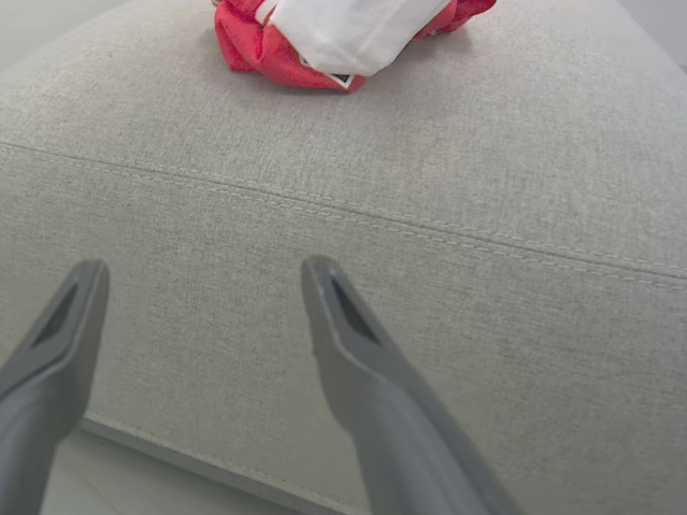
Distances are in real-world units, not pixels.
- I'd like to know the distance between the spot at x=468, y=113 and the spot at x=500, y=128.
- Estimated: 1.9 centimeters.
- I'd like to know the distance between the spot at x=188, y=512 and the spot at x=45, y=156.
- Estimated: 34.3 centimeters.
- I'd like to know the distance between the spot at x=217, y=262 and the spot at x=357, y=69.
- Estimated: 13.4 centimeters.
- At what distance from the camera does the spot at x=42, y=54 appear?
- About 36.7 centimeters from the camera.
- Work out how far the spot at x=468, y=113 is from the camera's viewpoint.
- I'd estimate 31.1 centimeters.
